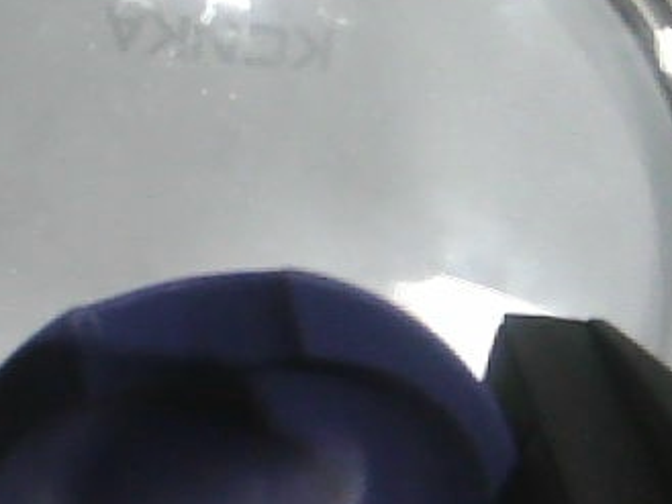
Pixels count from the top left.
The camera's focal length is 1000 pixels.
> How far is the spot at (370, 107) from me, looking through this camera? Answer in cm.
15.2 cm
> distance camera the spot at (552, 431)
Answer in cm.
9.6 cm
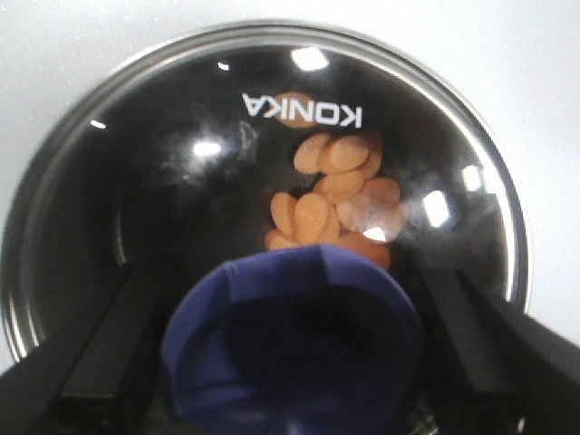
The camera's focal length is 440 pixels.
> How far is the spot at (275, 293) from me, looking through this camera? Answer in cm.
9.1 cm
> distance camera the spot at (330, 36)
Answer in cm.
15.2 cm
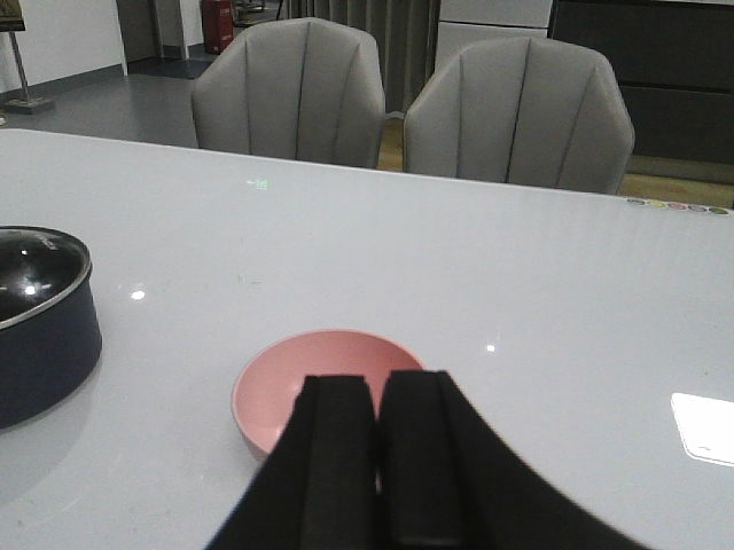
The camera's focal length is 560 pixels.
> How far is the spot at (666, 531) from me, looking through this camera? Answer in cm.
35.9 cm
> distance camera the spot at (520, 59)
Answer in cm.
122.2 cm
